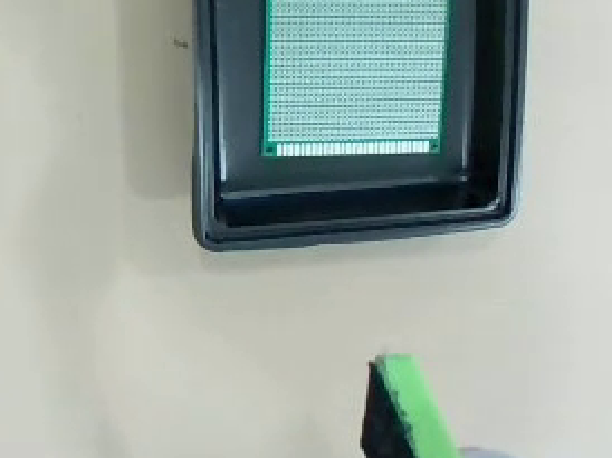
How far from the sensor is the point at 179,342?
372 millimetres

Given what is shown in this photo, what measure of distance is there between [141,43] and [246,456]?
0.710ft

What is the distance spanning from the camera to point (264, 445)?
405 mm

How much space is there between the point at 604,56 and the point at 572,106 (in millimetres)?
28

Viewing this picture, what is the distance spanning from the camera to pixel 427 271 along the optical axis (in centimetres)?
38.3

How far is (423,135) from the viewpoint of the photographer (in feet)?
1.16

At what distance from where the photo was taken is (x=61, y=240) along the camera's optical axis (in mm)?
341

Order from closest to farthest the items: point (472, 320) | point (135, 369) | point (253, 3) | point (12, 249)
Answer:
point (253, 3) → point (12, 249) → point (135, 369) → point (472, 320)

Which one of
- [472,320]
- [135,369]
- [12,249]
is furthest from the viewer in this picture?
[472,320]

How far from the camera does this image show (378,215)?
0.34 m

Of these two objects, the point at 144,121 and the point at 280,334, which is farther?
the point at 280,334

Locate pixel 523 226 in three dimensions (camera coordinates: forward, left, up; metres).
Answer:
(0.385, -0.107, -0.001)

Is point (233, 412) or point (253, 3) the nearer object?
point (253, 3)

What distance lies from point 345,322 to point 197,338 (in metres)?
0.07

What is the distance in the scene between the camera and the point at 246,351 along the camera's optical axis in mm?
381

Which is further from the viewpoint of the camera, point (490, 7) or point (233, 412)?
point (233, 412)

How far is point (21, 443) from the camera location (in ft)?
1.24

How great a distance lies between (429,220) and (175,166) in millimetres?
111

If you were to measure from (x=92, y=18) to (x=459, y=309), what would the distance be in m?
0.22

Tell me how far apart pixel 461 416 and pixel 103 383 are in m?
0.19

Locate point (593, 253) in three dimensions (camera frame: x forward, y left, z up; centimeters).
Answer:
(40.0, -14.9, -1.5)

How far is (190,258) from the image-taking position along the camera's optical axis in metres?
0.36

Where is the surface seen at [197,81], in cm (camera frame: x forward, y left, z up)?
(29.0, 3.9, 5.4)
